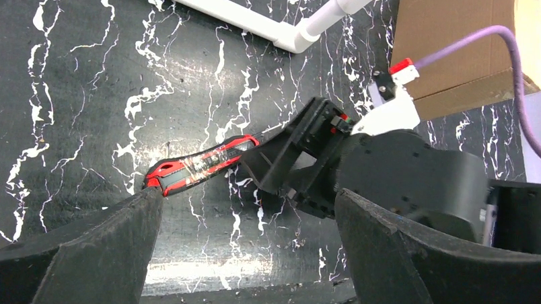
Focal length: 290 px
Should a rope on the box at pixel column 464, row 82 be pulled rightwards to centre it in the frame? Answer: no
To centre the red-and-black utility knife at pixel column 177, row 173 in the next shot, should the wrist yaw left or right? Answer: left
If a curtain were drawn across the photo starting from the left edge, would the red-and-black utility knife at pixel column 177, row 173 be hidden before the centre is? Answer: yes
